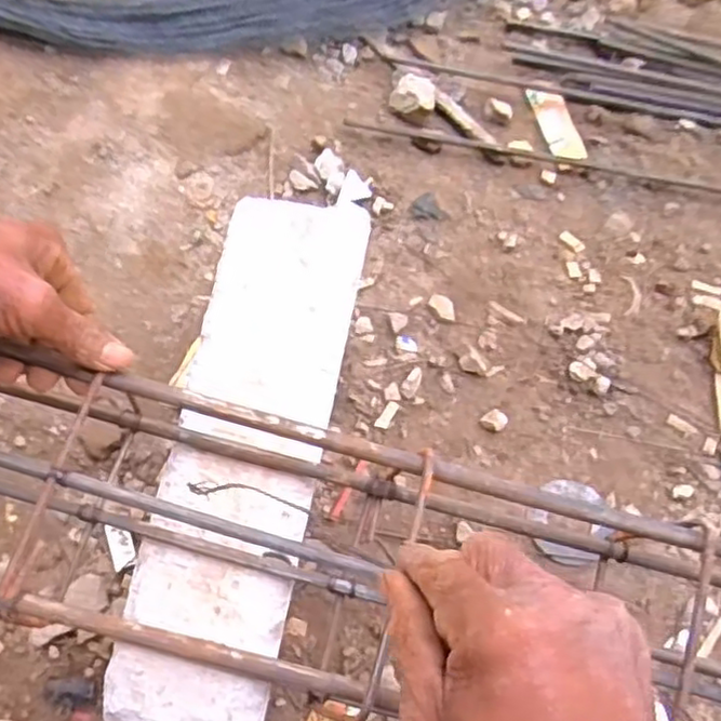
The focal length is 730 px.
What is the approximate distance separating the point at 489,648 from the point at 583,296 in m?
0.58

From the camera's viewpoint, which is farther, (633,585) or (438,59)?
(438,59)

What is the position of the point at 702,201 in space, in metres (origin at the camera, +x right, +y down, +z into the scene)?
(0.353, -0.162, 0.844)

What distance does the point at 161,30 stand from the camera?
806mm

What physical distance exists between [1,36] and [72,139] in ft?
0.55

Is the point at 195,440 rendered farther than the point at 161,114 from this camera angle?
No

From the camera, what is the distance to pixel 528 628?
24.3 centimetres

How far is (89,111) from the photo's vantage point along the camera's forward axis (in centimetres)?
77.5

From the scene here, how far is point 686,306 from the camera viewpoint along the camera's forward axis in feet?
2.55

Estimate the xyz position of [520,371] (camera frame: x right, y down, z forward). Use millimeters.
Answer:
(149, 13, 727)

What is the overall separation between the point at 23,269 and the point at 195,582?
20.4 centimetres

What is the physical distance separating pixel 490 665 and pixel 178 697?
0.758 ft

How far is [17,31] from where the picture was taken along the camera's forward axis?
81.0 centimetres

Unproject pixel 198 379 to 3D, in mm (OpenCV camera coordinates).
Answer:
(-108, 13, 476)

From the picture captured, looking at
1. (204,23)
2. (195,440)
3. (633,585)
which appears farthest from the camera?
(204,23)

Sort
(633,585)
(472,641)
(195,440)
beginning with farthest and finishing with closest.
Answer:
(633,585) → (195,440) → (472,641)

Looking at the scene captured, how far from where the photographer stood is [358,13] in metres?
0.87

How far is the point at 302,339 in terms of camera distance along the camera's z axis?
494 mm

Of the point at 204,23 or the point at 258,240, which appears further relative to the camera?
the point at 204,23

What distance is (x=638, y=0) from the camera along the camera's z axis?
94.9 cm

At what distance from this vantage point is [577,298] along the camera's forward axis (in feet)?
2.53

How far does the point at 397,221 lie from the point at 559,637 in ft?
1.94

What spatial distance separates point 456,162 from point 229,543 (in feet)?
1.77
